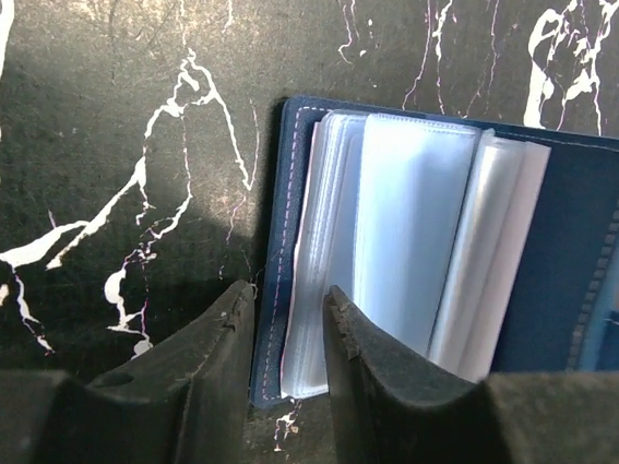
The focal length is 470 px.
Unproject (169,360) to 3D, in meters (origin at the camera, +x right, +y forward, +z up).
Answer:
(-0.025, 0.084, -0.023)

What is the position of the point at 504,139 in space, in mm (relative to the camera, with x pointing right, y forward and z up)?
(60, 147, 28)

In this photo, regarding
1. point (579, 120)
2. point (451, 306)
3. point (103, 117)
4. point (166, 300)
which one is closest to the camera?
point (103, 117)

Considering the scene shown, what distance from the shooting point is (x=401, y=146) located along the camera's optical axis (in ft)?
0.47

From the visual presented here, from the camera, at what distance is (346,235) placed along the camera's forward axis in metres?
0.15

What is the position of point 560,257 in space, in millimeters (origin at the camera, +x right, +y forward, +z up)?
(66, 125, -7)

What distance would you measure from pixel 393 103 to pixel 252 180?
0.188ft

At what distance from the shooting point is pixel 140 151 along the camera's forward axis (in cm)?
12.2

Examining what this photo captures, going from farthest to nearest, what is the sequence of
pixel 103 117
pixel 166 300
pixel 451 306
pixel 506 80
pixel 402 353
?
1. pixel 506 80
2. pixel 451 306
3. pixel 166 300
4. pixel 103 117
5. pixel 402 353

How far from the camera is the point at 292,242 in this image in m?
0.15

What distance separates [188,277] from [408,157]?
7.6cm

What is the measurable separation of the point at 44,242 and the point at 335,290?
0.08 meters

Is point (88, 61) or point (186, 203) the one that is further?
point (186, 203)

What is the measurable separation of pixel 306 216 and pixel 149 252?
0.05 m

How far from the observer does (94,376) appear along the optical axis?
0.431 ft

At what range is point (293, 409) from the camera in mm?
177

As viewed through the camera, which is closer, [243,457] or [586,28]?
[243,457]

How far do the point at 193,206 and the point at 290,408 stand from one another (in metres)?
0.09

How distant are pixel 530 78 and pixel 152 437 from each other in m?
0.20

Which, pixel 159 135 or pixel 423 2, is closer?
pixel 159 135

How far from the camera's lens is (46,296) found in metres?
0.12

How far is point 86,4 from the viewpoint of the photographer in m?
0.11

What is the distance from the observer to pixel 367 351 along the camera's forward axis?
0.09m
